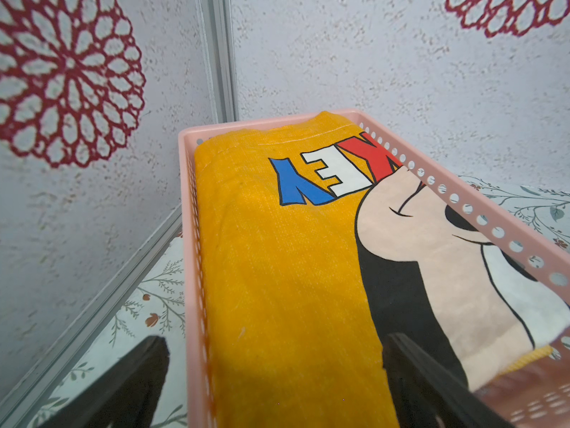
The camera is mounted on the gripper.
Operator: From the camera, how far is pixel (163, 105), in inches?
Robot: approx. 12.4 inches
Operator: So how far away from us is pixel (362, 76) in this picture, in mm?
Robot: approx. 353 millimeters
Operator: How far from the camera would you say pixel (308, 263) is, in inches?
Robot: approx. 6.2 inches
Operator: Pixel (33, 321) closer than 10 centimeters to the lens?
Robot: no
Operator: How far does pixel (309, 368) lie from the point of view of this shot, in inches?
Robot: approx. 4.5 inches
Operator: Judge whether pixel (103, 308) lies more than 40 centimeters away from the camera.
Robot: no
